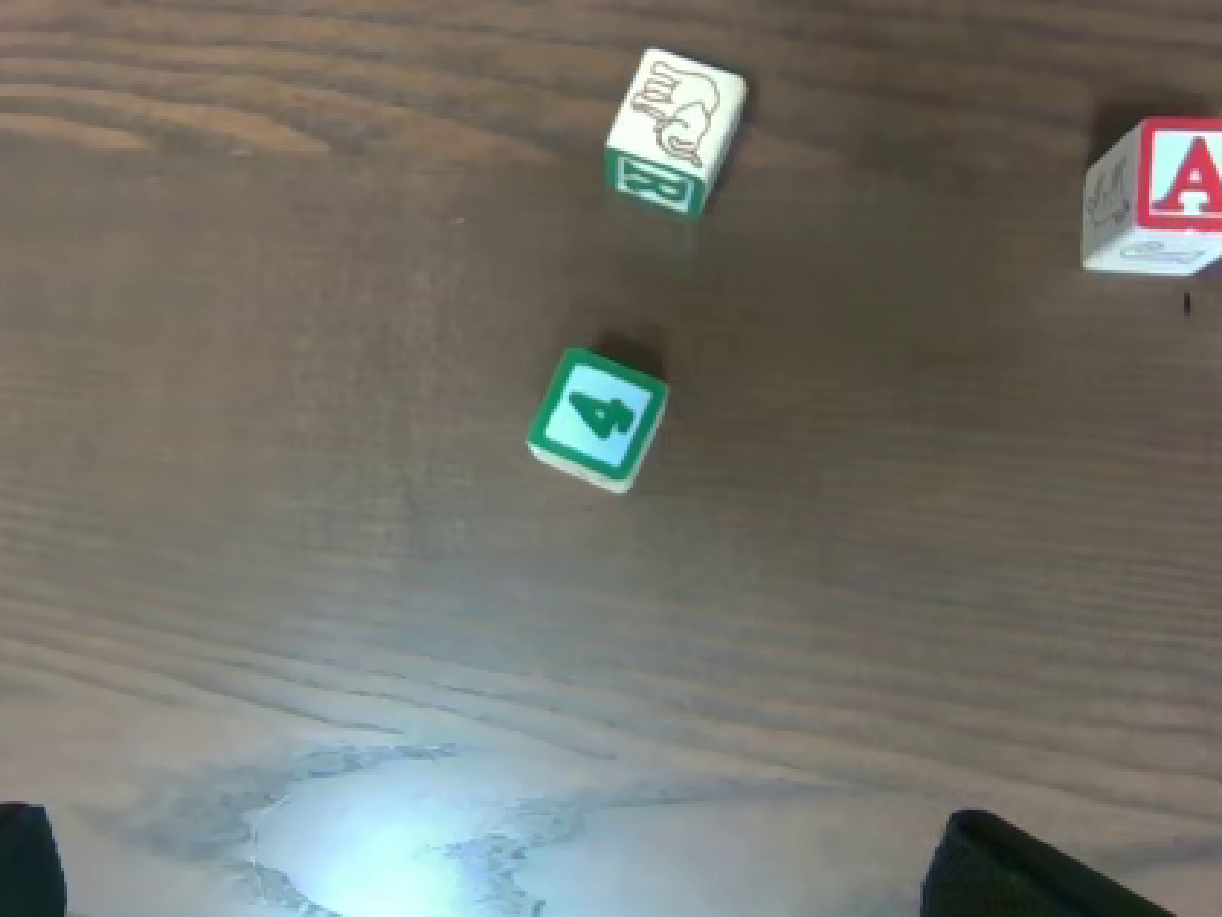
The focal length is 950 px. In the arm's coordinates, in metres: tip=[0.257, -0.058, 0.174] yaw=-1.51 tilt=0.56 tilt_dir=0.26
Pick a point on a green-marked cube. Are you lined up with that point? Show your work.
Green-marked cube: pixel (602, 410)
Where the gripper would land: (554, 698)
Offset right in the picture ≈ 0.014 m
Offset up in the picture ≈ 0.079 m
Picture right, in the arm's axes = (cos(yaw), sin(yaw)) = (cos(-1.51), sin(-1.51)) = (0.061, -0.998)
Picture up, in the arm's axes = (-sin(yaw), cos(yaw)) = (0.998, 0.061)
Move = offset right × picture right + offset up × picture up = 0.014 × (0.061, -0.998) + 0.079 × (0.998, 0.061) = (0.080, -0.009) m
Target = tip + move = (0.257, -0.058) + (0.080, -0.009) = (0.337, -0.067) m
Distance to move = √(0.080² + (-0.009)²) = 0.081 m
Lined up (within 0.02 m)? 0.081 ≥ 0.02, so no
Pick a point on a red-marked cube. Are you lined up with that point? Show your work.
Red-marked cube: pixel (1177, 184)
Where the gripper would land: (554, 698)
Offset right in the picture ≈ 0.158 m
Offset up in the picture ≈ 0.135 m
Picture right, in the arm's axes = (cos(yaw), sin(yaw)) = (cos(-1.51), sin(-1.51)) = (0.061, -0.998)
Picture up, in the arm's axes = (-sin(yaw), cos(yaw)) = (0.998, 0.061)
Move = offset right × picture right + offset up × picture up = 0.158 × (0.061, -0.998) + 0.135 × (0.998, 0.061) = (0.144, -0.149) m
Target = tip + move = (0.257, -0.058) + (0.144, -0.149) = (0.401, -0.207) m
Distance to move = √(0.144² + (-0.149)²) = 0.207 m
Lined up (within 0.02 m)? 0.207 ≥ 0.02, so no
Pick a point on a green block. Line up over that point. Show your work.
Green block: pixel (654, 184)
Where the gripper would land: (554, 698)
Offset right in the picture ≈ 0.029 m
Offset up in the picture ≈ 0.149 m
Picture right, in the arm's axes = (cos(yaw), sin(yaw)) = (cos(-1.51), sin(-1.51)) = (0.061, -0.998)
Picture up, in the arm's axes = (-sin(yaw), cos(yaw)) = (0.998, 0.061)
Move = offset right × picture right + offset up × picture up = 0.029 × (0.061, -0.998) + 0.149 × (0.998, 0.061) = (0.150, -0.020) m
Target = tip + move = (0.257, -0.058) + (0.150, -0.020) = (0.407, -0.078) m
Distance to move = √(0.150² + (-0.020)²) = 0.151 m
Lined up before moving (within 0.02 m)? 0.151 ≥ 0.02, so no
